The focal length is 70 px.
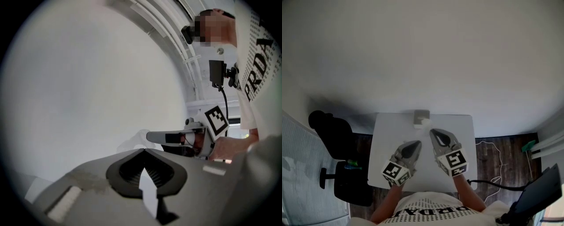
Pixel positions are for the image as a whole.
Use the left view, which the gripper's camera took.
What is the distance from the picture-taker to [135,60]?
1.690 feet

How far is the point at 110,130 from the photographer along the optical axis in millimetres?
369

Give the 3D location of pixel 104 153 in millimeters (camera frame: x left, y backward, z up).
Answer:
(221, -333, -233)

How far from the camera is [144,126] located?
1.797ft

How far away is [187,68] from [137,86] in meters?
1.536

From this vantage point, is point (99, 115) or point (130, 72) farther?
point (130, 72)

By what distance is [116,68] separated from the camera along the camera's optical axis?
40.1 centimetres

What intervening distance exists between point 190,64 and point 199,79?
530 mm

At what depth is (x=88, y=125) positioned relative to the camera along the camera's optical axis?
0.955ft

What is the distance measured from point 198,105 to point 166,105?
1.181 m

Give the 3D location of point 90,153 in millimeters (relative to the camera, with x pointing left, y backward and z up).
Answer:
(280, -282, -215)

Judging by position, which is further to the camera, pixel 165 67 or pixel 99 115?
pixel 165 67

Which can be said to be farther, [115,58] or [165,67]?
[165,67]

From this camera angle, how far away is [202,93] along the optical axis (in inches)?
53.92

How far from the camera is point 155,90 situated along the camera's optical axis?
68.3 cm

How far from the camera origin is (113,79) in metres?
0.387

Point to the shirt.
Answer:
[260,57]

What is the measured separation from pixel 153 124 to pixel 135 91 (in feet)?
1.145
